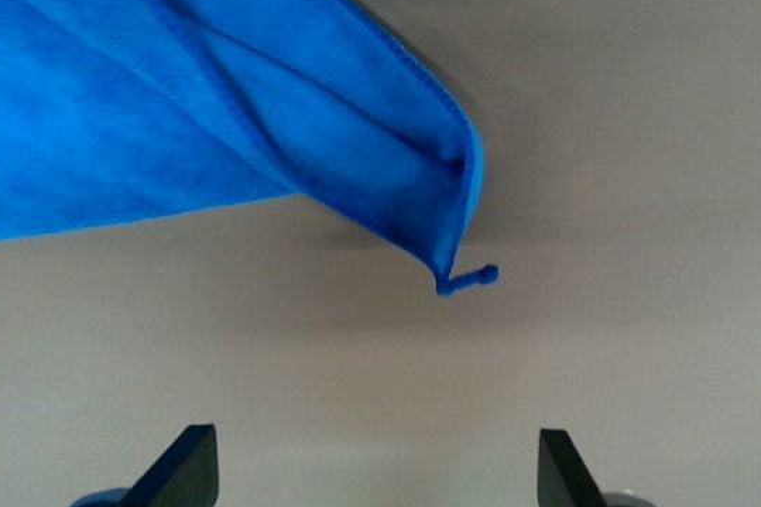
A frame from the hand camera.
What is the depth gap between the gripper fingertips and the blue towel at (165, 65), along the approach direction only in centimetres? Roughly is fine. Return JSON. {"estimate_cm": 8}
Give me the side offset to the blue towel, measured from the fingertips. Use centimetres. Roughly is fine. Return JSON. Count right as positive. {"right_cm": -9}
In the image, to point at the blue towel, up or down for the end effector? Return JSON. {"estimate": "up"}
